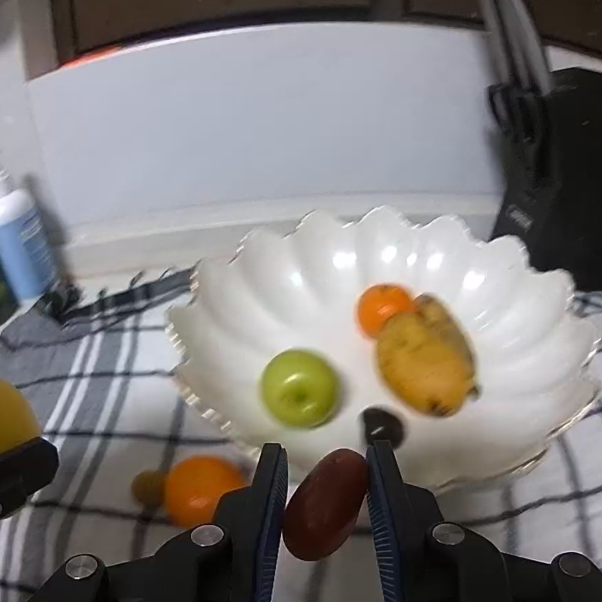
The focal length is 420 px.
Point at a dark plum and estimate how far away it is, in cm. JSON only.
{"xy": [382, 424], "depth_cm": 24.2}
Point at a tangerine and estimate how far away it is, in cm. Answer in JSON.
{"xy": [384, 308], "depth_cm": 30.7}
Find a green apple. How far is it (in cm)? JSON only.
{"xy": [299, 397], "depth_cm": 24.5}
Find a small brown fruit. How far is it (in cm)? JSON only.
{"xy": [148, 484], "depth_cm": 22.3}
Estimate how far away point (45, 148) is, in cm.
35.9
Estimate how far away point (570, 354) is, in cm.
24.6
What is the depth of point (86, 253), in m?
0.433
